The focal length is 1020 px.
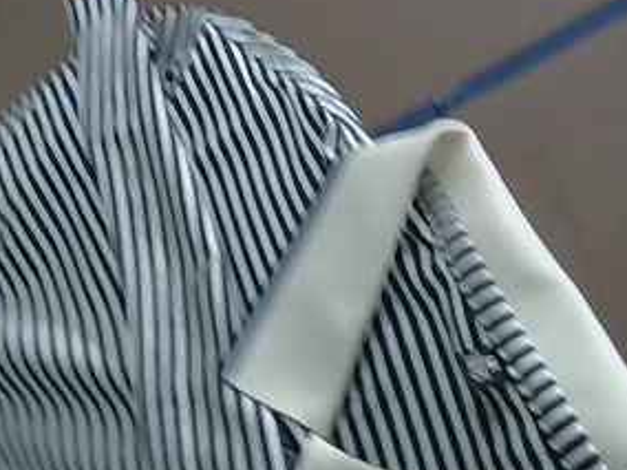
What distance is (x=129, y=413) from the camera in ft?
1.131

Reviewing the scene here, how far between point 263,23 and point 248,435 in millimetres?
166

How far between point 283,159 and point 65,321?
10.0 cm

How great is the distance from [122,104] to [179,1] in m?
0.052

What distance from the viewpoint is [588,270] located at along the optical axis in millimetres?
310

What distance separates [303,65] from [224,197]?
5.9 centimetres

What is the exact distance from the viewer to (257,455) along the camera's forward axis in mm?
319

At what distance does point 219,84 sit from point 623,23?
0.149 meters

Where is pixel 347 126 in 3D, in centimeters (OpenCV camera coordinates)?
(1.2, -3.8, 36.4)

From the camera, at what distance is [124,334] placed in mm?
360

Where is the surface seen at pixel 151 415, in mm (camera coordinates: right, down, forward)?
(-54, 61, 339)

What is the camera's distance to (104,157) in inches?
15.61

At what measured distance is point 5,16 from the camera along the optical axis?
0.462 m

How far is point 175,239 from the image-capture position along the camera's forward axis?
369mm

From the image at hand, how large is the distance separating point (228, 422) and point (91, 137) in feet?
0.452

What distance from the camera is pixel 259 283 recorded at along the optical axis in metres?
0.350

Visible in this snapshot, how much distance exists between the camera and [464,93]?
353 mm

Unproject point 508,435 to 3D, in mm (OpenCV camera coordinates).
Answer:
(57, 58, 293)
